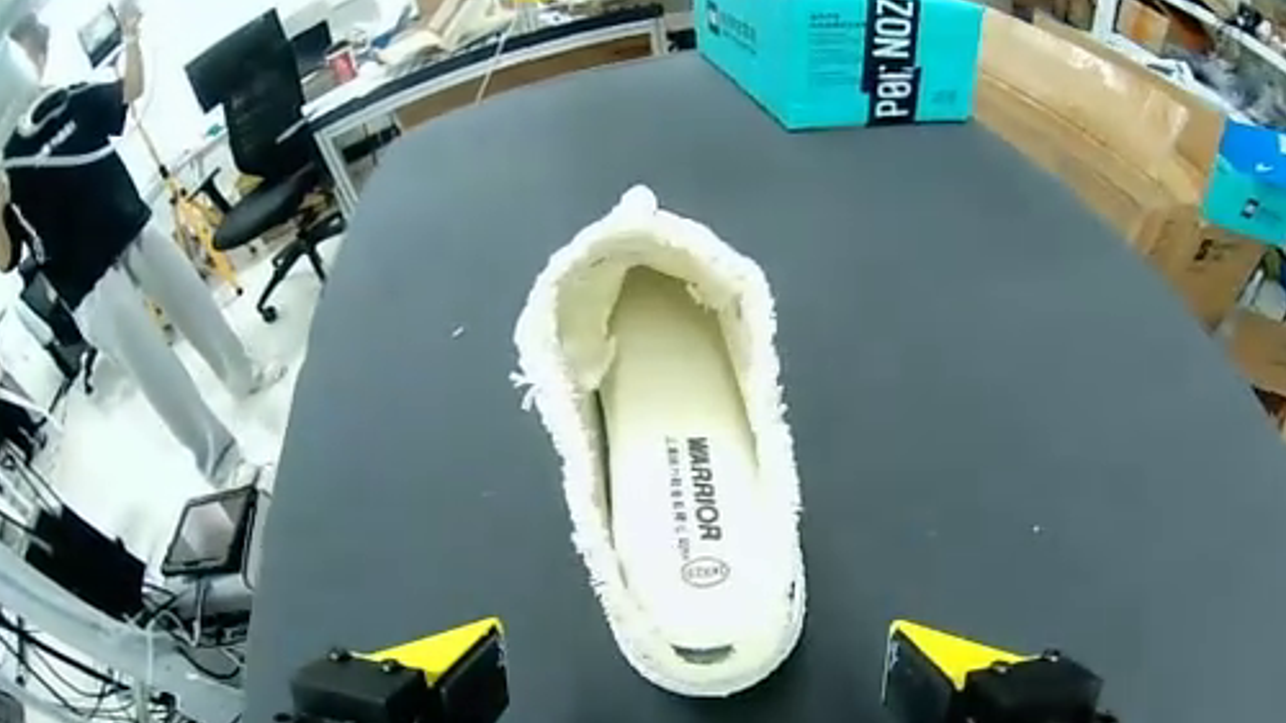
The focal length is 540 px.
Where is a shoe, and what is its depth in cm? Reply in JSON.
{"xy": [644, 330], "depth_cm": 25.9}
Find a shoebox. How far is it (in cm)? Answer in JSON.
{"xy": [834, 42], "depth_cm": 38.8}
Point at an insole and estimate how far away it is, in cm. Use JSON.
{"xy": [700, 569], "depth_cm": 19.6}
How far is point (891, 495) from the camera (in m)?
0.237
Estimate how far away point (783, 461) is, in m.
0.181
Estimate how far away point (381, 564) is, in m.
0.237
